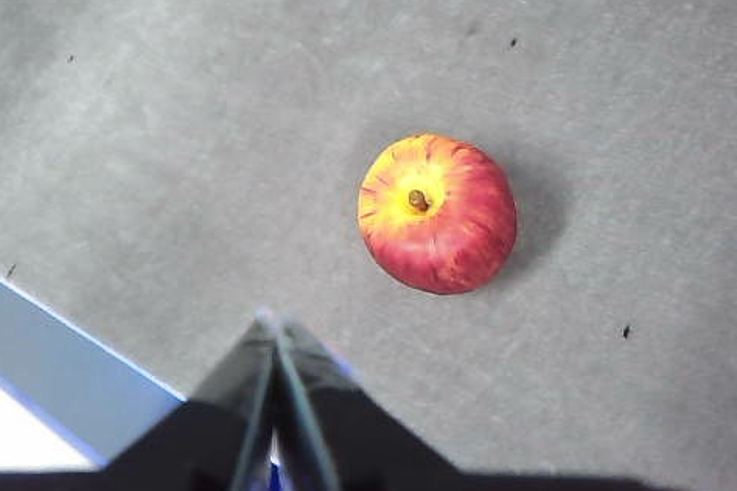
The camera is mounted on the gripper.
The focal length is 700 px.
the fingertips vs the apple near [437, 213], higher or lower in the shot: lower
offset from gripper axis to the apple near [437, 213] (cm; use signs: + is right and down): (6.9, 4.2)
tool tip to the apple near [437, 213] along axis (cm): 16.2
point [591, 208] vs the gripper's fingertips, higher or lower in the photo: higher
